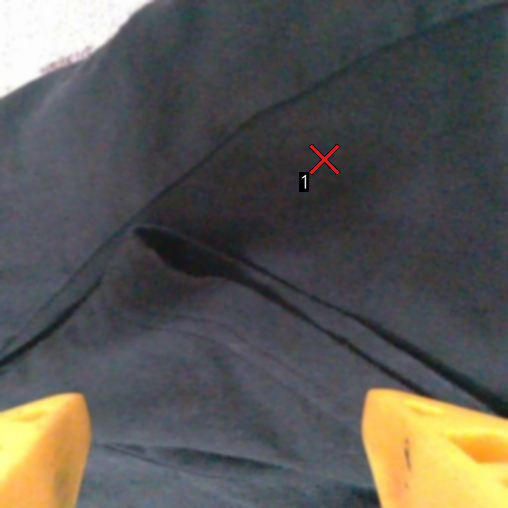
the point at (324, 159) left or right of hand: right
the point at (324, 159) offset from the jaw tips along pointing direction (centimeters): 8.5
